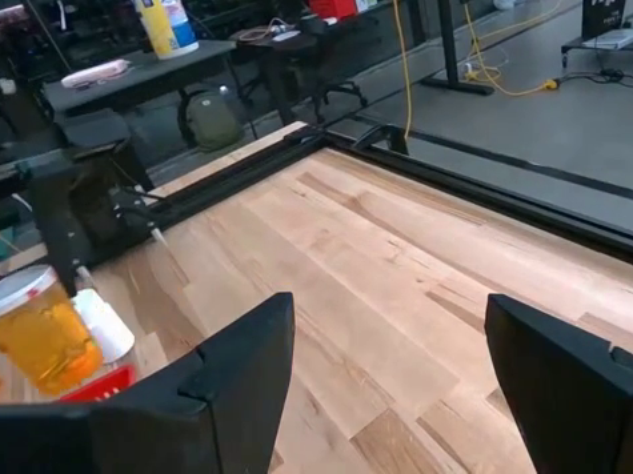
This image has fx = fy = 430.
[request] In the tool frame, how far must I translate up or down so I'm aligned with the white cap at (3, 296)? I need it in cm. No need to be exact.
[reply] It's 10 centimeters down in the gripper's frame.
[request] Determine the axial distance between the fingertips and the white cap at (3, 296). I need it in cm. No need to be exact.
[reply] 18 centimeters from the fingertips.
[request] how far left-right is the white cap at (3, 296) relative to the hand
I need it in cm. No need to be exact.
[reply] Looks like 27 centimeters to the left.
